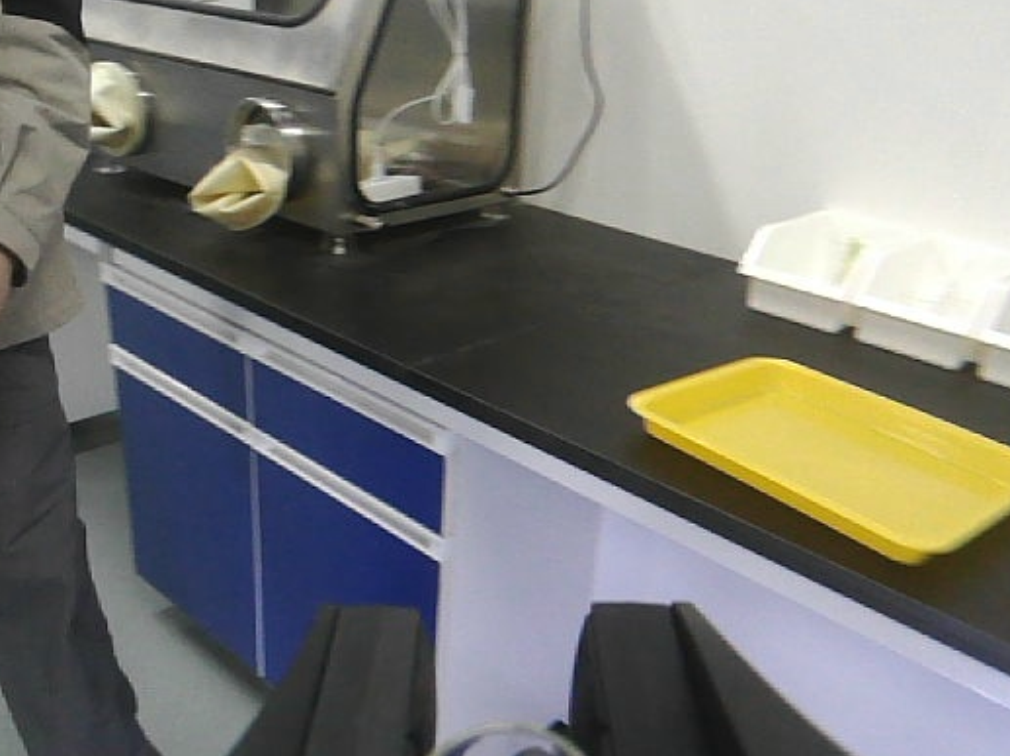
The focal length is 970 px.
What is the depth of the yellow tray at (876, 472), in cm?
90.1
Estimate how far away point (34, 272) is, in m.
1.014
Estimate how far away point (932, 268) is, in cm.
138.4
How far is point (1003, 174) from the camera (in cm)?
131.7
